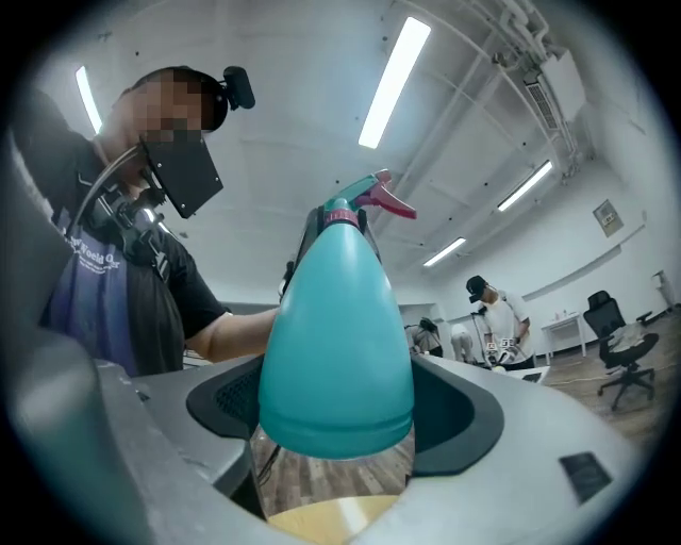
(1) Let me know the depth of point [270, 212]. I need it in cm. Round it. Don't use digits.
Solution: four hundred thirteen centimetres
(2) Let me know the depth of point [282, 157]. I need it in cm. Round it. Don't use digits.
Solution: two hundred seventy-nine centimetres
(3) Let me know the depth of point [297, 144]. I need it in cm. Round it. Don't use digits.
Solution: two hundred fifty-seven centimetres
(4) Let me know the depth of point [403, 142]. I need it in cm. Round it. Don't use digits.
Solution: two hundred forty-two centimetres
